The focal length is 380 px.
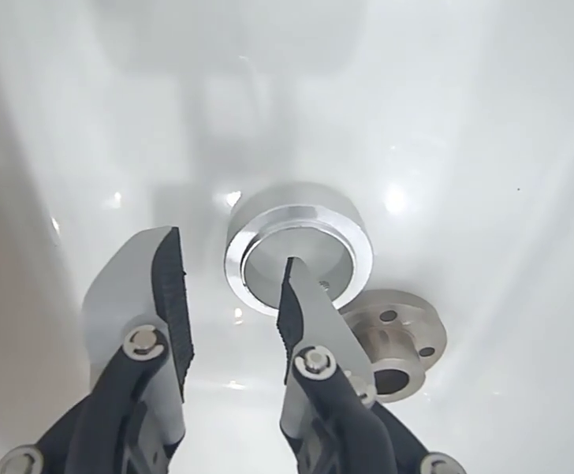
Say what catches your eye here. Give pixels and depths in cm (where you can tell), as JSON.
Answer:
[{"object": "clear plastic bin", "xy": [448, 45]}, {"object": "shiny metal ring", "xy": [289, 203]}, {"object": "flanged hub", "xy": [402, 333], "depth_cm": 14.7}]

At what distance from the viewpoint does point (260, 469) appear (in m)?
0.244

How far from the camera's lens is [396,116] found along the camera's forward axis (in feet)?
0.374

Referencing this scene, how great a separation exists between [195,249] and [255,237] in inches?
1.02

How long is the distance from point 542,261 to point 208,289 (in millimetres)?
116

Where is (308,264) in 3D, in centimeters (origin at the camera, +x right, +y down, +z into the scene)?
(0.8, 1.0, 13.7)

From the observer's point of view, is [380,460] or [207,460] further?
[207,460]

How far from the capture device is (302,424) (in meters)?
0.083

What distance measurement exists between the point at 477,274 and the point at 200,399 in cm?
14.1

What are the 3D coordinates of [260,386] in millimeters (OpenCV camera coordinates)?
(-13, 75, 185)

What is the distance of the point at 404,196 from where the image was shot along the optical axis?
0.129 metres

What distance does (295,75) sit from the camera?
0.349ft

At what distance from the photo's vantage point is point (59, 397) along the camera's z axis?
0.432 feet

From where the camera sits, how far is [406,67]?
0.353 ft

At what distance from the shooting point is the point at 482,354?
162 millimetres

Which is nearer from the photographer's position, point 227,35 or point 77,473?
point 77,473

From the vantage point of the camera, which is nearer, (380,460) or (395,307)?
(380,460)

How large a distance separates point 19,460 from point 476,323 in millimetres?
162
